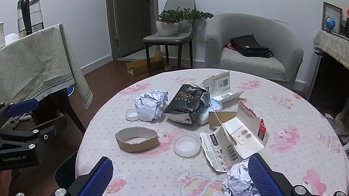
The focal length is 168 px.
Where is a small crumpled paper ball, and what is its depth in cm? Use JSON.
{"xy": [241, 191], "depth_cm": 14.0}
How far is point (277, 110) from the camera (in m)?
0.303
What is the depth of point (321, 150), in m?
0.201
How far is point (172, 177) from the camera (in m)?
0.194
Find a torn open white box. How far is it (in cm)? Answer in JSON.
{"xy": [238, 139], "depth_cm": 21.1}
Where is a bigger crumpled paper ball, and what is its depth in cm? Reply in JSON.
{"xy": [151, 104], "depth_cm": 27.8}
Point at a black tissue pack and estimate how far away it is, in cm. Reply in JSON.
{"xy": [187, 102], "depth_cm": 26.8}
